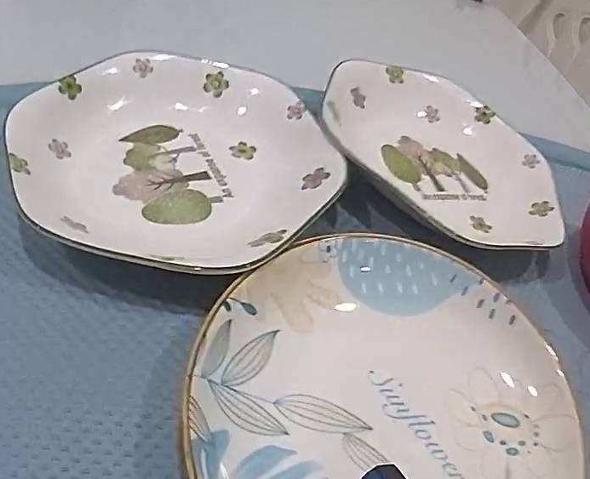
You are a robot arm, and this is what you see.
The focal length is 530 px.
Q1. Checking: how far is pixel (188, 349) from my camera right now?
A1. 229 mm

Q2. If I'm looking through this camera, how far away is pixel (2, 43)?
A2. 395 mm

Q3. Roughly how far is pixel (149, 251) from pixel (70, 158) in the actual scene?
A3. 91 mm

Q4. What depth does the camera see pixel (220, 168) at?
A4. 312 mm

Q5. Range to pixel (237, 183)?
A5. 307 mm

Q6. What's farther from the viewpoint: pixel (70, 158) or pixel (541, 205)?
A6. pixel (541, 205)

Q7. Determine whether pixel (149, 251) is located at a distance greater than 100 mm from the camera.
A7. yes

